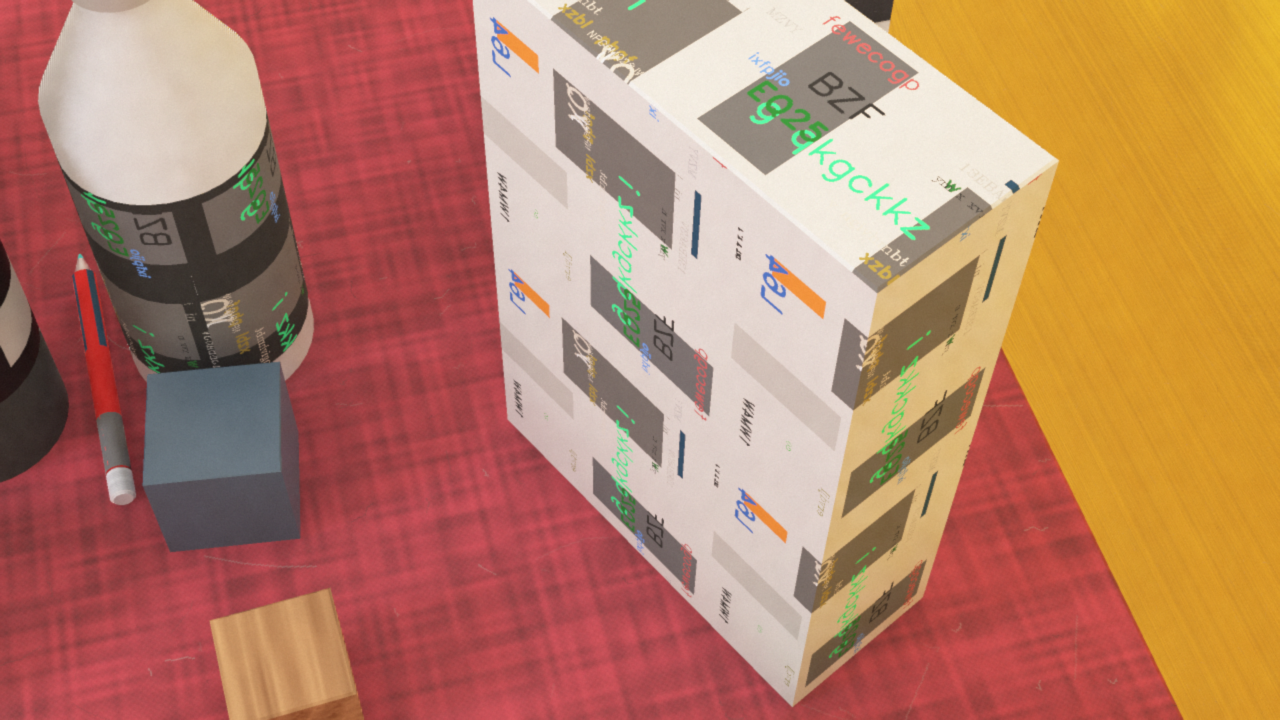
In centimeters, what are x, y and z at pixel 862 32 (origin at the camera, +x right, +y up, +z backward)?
(5.6, 8.2, -43.5)

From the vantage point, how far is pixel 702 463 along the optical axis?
51.4cm

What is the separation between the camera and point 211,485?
0.56m

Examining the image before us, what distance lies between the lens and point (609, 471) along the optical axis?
577 mm

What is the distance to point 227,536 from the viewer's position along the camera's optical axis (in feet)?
1.94

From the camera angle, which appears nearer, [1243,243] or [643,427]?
[643,427]

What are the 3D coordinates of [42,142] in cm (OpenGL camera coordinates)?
(-24.3, 8.8, -70.5)

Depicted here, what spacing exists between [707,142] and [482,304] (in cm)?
26.1

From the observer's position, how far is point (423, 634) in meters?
0.58

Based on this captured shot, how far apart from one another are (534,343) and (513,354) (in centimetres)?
2.3

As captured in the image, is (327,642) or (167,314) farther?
(167,314)

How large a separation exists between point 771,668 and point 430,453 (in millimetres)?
148

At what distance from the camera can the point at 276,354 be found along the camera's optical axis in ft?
2.05

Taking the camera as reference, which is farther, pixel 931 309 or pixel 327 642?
pixel 327 642

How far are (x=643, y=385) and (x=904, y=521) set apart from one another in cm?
8.8

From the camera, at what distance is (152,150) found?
524 millimetres

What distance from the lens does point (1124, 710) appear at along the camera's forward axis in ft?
1.86
